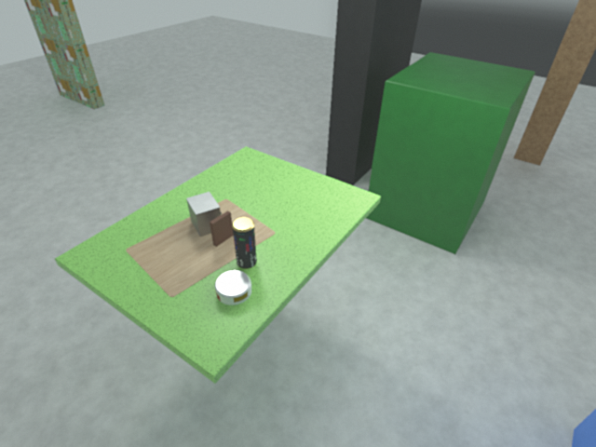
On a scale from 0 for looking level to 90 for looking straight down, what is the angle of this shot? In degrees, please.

39°

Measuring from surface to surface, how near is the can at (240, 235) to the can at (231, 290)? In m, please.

0.03 m

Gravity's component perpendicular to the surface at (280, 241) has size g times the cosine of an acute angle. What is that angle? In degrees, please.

0°

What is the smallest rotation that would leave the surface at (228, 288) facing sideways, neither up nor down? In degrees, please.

90°

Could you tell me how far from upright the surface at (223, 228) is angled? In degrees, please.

0°

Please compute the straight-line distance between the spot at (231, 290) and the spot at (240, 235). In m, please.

0.13 m

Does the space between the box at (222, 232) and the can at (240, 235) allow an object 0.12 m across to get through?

No

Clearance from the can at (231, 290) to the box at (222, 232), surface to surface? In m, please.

0.13 m

